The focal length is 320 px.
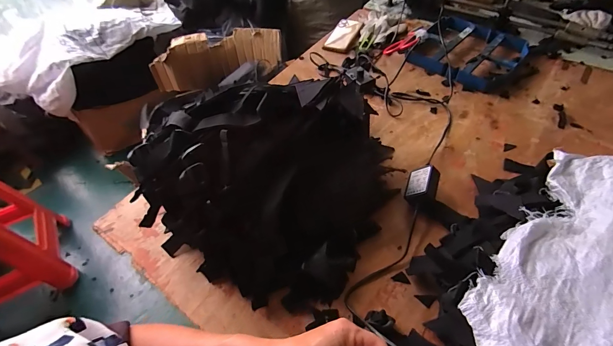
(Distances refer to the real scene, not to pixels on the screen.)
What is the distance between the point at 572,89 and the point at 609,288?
560mm

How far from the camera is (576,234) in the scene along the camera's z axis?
1.413 ft

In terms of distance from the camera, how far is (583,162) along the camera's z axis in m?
0.53

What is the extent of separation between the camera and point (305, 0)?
1.49 meters

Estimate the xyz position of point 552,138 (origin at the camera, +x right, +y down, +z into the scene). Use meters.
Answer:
(0.501, -0.070, 0.653)

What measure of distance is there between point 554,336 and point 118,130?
66.39 inches

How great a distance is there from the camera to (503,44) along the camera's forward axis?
0.83 meters

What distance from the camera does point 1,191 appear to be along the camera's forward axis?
44.37 inches

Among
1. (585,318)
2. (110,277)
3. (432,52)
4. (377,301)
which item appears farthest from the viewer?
(110,277)

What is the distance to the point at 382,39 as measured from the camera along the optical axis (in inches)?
35.00

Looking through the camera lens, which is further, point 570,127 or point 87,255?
point 87,255

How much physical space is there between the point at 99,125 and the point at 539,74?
1678mm

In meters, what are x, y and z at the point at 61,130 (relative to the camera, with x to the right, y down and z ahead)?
(-1.155, -0.202, 1.516)

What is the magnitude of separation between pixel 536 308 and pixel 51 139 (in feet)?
6.23

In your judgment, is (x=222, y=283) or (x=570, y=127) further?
(x=570, y=127)

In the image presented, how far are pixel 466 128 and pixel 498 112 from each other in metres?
0.09

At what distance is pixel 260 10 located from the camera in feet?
4.94

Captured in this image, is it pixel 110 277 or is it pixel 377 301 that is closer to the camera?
pixel 377 301

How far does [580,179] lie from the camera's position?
0.51 metres

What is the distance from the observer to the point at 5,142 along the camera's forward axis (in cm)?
148.9

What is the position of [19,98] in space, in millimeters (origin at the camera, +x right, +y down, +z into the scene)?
(-1235, -320, 1383)

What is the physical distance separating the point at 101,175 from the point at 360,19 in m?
1.39

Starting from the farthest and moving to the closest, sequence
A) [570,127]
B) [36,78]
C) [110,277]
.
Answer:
[36,78], [110,277], [570,127]
